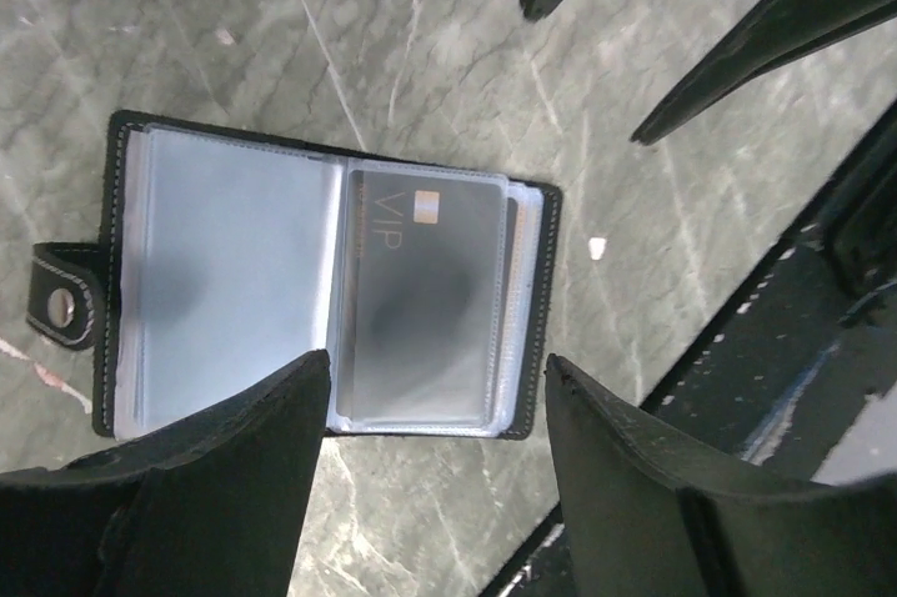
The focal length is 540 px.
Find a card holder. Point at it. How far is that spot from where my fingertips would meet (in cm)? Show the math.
Where the fingertips would meet: at (436, 364), depth ≈ 14.9 cm
Card holder: at (285, 247), depth ≈ 17.7 cm
Ahead = object depth - fingertip depth = 17.7 - 14.9 = 2.8 cm
Right of the fingertips ≈ -5.1 cm
Down from the fingertips ≈ -3.5 cm
Total distance = √(ahead² + right² + down²) = √(2.8² + (-5.1)² + (-3.5)²) = 6.8 cm
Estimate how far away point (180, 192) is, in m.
0.164
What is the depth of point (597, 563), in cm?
9.3
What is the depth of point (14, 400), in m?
0.167
